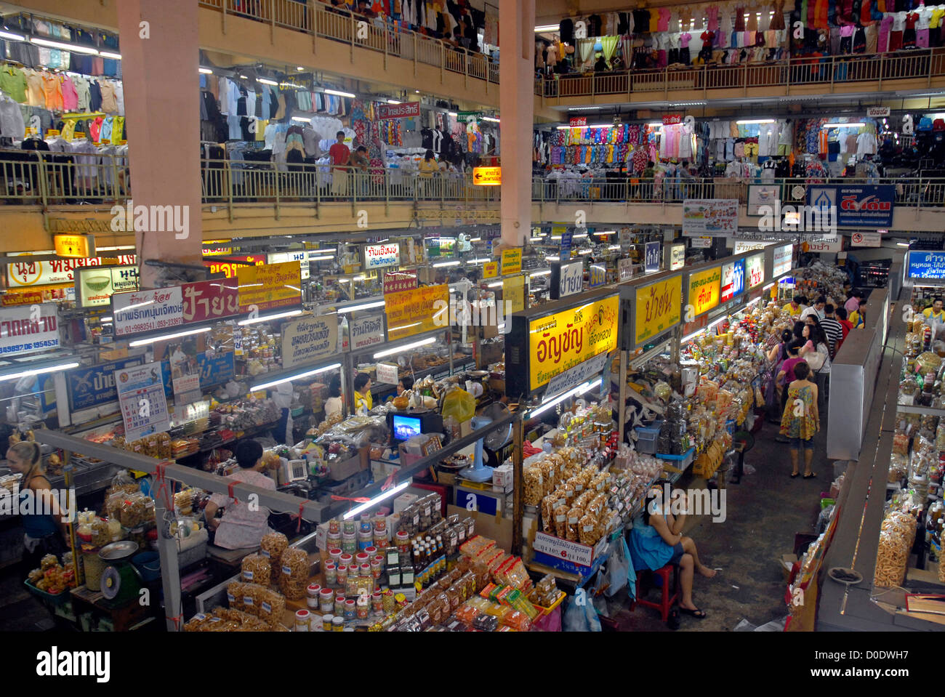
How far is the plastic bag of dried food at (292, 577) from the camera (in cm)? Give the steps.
Edges: (297, 547), (292, 601)
Real span ~ 38.4 cm
Apparent span = sqrt((297 - 292)**2 + (601 - 547)**2) = 54 px
Focal length ~ 690 px
Depth = focal length * real span / apparent span = 690 * 38.4 / 54 = 490.7 cm
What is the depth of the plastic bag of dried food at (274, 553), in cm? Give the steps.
Edges: (284, 534), (271, 579)
Real span ~ 34.1 cm
Apparent span = sqrt((284 - 271)**2 + (579 - 534)**2) = 47 px
Depth = focal length * real span / apparent span = 690 * 34.1 / 47 = 500.6 cm
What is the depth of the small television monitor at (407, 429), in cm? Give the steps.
Edges: (392, 427), (421, 427)
Real span ~ 26.5 cm
Apparent span = 421 - 392 = 29 px
Depth = focal length * real span / apparent span = 690 * 26.5 / 29 = 630.5 cm
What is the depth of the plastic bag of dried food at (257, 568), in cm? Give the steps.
Edges: (256, 553), (256, 584)
Real span ~ 22.0 cm
Apparent span = 584 - 553 = 31 px
Depth = focal length * real span / apparent span = 690 * 22.0 / 31 = 489.7 cm
